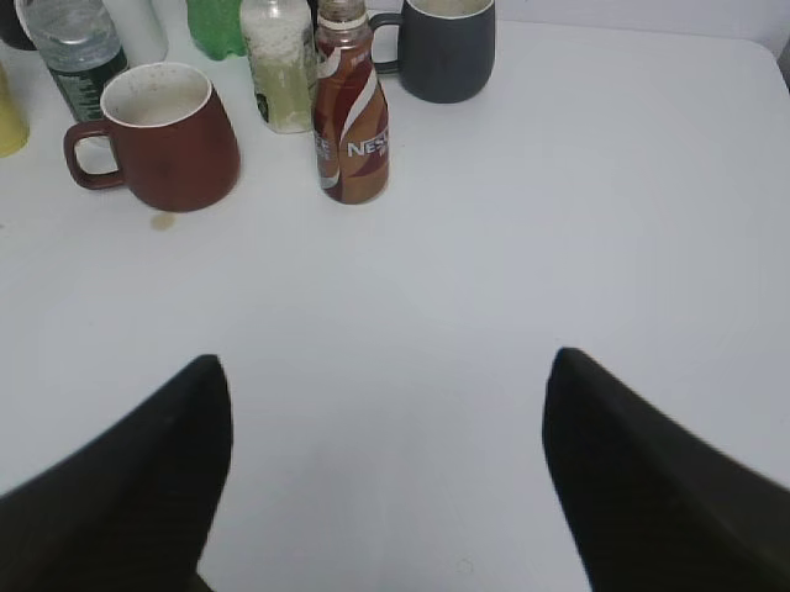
### Is the gripper lined up with the bottle at (352, 116) to within 0.36in?
(A) Yes
(B) No
(B)

### Would the gripper still be short of the bottle at (352, 116) after advancing 9in in the direction it points?
(A) Yes
(B) No
(A)

